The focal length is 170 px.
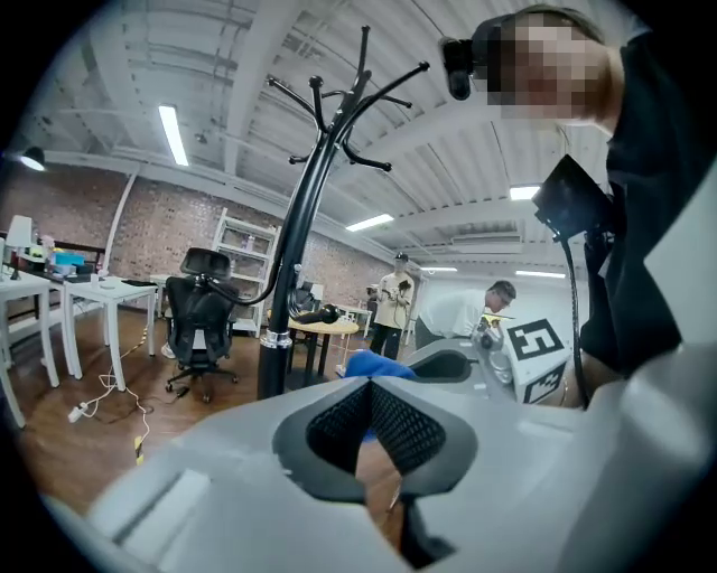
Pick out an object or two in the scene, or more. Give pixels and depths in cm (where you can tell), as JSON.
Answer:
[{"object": "pole", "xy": [295, 259], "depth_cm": 25.4}, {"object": "cloth", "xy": [375, 364]}]

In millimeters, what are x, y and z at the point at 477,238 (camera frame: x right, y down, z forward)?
(2267, -1066, 2978)

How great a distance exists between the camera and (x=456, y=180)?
6.455ft

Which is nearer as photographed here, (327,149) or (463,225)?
(327,149)

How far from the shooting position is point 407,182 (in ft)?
7.58

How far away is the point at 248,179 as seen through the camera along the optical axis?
8.698 feet

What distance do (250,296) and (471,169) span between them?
13.531 ft

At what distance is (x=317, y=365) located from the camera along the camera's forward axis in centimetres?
218.6

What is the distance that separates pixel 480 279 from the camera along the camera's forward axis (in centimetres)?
432.5

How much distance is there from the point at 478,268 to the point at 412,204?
9.759ft

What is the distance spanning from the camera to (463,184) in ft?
6.53

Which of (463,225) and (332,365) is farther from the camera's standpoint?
(463,225)

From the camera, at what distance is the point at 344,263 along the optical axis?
4.33 meters

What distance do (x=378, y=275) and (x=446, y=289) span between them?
2.20m

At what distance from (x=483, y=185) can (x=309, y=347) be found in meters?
3.04

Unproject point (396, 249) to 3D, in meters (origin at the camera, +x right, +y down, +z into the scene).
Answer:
(0.921, -1.284, 4.973)

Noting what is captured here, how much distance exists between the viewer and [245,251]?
2.33 meters

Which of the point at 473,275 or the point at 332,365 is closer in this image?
the point at 332,365
